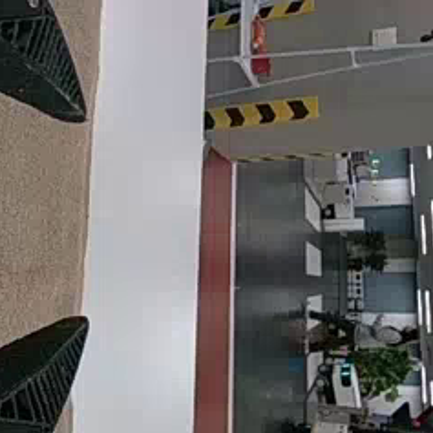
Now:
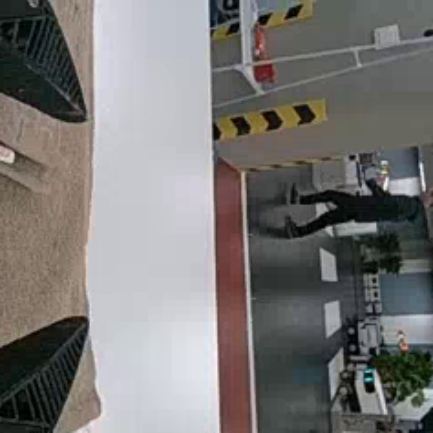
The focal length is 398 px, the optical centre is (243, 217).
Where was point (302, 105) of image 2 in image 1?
[296, 100]
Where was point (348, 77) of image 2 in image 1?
[344, 76]
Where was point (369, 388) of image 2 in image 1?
[346, 382]
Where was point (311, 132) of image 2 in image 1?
[304, 128]
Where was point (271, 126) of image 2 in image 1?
[264, 120]
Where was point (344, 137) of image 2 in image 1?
[337, 135]
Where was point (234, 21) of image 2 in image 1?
[235, 11]
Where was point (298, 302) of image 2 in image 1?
[281, 294]
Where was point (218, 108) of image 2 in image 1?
[213, 98]
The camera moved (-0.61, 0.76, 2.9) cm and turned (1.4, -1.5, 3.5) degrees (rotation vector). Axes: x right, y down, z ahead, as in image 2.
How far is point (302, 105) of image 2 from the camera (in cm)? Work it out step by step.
Same point in image 1: (296, 100)
Lens distortion: small
Without the rotation = (296, 100) rotated by (-1.4, 1.5, -3.5) degrees = (299, 107)
Shift in x = 299 - 302 = -3 px, too small to triangulate
Depth by eye ~ 222.5 cm
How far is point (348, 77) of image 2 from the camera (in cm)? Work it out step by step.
Same point in image 1: (344, 76)
Lens distortion: small
Without the rotation = (344, 76) rotated by (-1.4, 1.5, -3.5) degrees = (346, 80)
Shift in y = 80 - 77 = 3 px, too small to triangulate
Depth by eye ~ 214.9 cm
